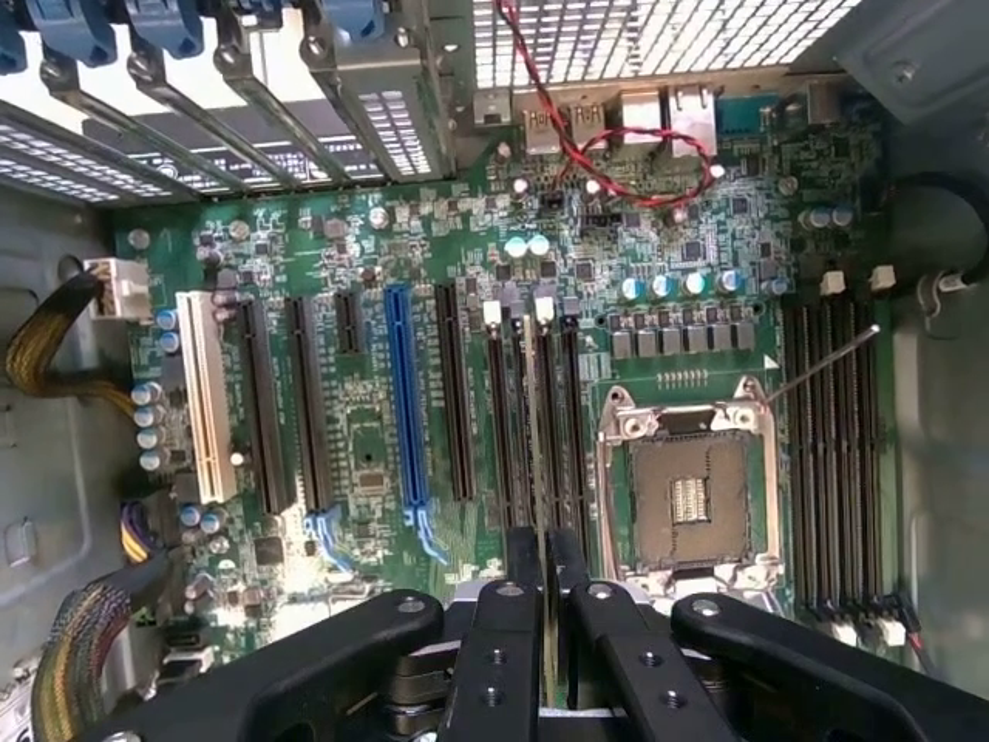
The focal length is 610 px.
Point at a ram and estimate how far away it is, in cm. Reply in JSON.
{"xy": [535, 444], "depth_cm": 25.5}
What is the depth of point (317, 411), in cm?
25.3
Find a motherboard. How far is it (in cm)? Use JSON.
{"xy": [388, 232], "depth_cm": 25.5}
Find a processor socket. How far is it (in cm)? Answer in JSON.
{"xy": [680, 495], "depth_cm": 26.2}
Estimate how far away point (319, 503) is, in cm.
25.4
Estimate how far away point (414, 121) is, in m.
0.18
